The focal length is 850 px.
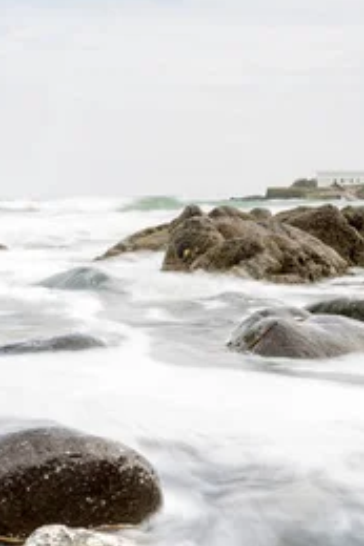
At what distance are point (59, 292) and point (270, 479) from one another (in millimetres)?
8483

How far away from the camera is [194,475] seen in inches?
163

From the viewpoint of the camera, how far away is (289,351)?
686 cm

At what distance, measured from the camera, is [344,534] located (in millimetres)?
3356

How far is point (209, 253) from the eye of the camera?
13181 millimetres

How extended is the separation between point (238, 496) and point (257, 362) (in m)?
3.00

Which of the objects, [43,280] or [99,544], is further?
[43,280]

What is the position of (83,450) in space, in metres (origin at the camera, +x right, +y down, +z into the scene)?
(-0.39, 0.71, 3.40)

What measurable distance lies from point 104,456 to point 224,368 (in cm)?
328

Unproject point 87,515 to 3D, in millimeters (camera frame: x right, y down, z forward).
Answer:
(-366, 949, 3352)

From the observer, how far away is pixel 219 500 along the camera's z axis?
3.76 m

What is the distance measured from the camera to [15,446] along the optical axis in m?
3.35

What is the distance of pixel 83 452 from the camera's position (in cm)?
340

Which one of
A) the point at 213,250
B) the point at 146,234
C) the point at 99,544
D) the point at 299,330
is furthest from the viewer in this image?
the point at 146,234

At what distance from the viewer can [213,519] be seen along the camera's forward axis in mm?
3547

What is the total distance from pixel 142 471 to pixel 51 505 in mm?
439

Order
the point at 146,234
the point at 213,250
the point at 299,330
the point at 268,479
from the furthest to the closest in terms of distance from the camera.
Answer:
the point at 146,234 > the point at 213,250 > the point at 299,330 > the point at 268,479

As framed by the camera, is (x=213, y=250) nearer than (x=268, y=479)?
No

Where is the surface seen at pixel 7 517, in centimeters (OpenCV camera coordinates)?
(-64, 91, 320)

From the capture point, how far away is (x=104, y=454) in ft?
11.3

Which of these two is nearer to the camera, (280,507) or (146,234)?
(280,507)

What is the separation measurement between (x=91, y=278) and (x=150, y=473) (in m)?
9.09

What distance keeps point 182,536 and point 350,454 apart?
1308 mm
